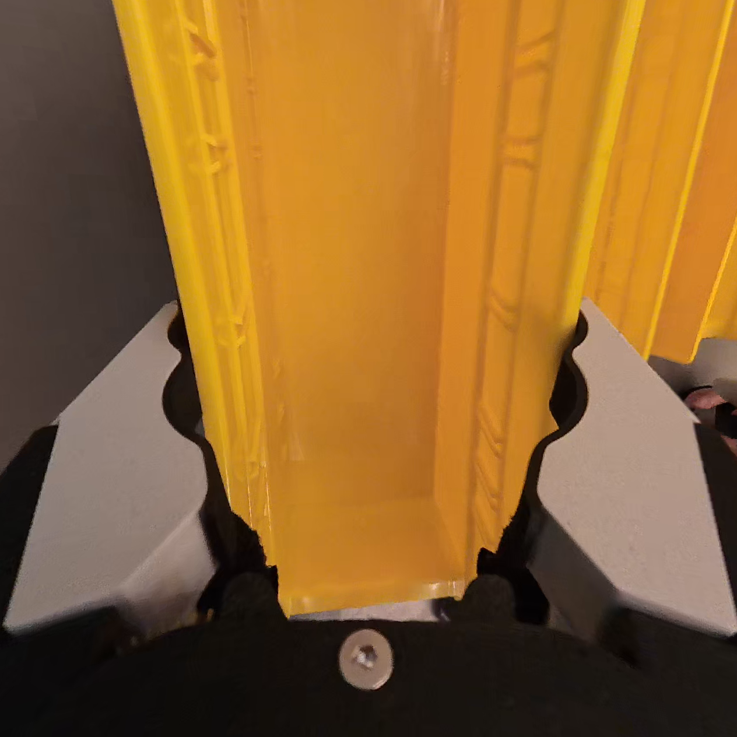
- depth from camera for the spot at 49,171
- ~276 millimetres
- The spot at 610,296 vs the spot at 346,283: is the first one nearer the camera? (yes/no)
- no
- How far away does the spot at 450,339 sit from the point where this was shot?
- ~207 millimetres
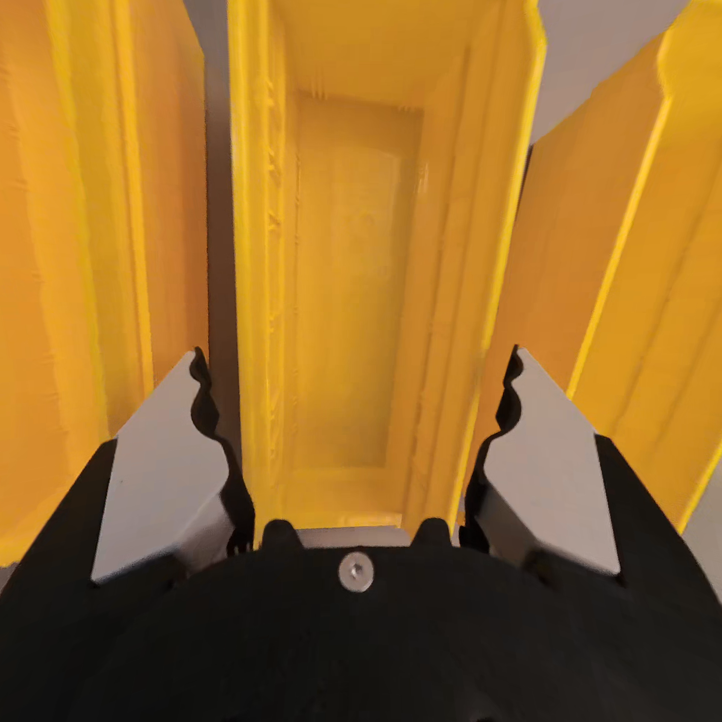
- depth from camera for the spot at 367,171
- ~201 millimetres
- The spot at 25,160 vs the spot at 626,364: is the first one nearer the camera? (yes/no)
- yes
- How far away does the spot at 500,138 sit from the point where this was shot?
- ~122 millimetres
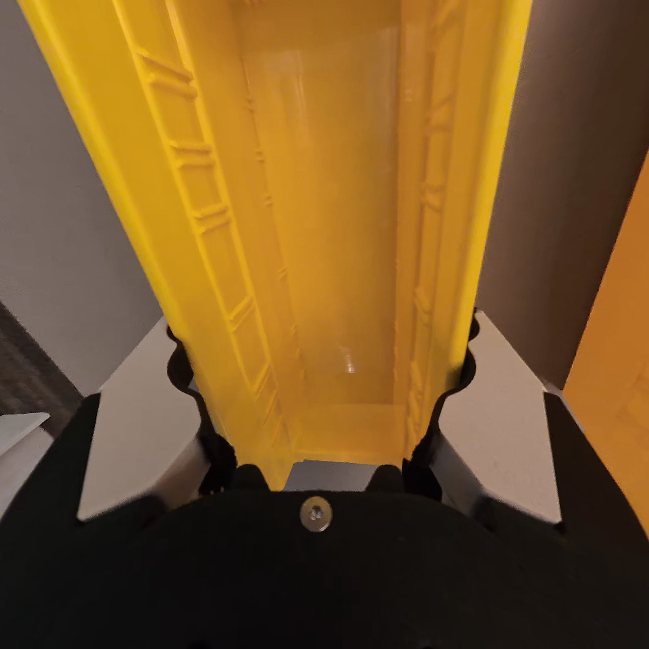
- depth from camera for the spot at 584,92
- ~127 millimetres
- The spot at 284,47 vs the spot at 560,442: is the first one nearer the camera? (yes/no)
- no
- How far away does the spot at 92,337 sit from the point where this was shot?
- ~256 millimetres
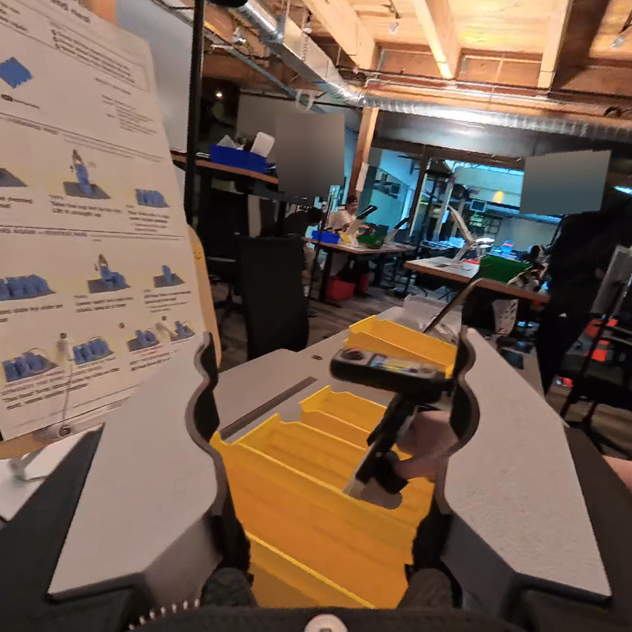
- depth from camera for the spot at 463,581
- ~63 millimetres
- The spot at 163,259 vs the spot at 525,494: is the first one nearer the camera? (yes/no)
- no
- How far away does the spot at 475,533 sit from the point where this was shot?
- ~61 millimetres
